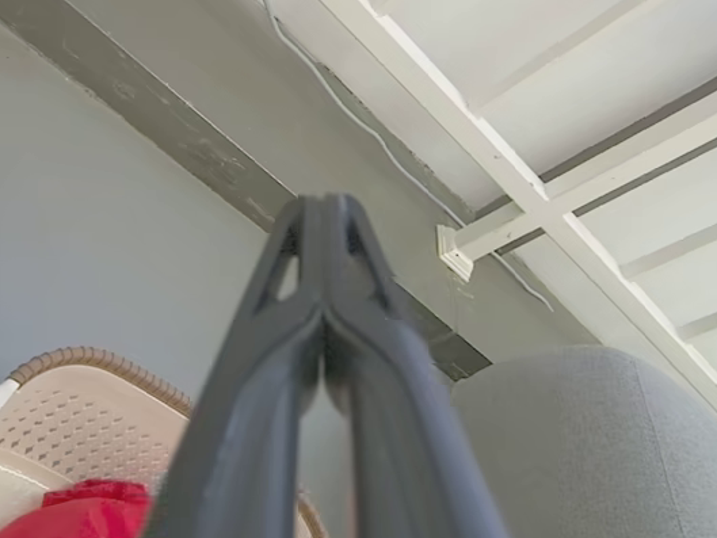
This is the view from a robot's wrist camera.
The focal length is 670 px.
> As seen in the photo, which lies farther from the camera: the point at [46, 396] or the point at [52, 25]?
the point at [52, 25]
> quick check: the point at [636, 217] or the point at [194, 8] closer to cam?
the point at [194, 8]
> quick q: the point at [26, 344] farther from cam than the point at [653, 446]?
no
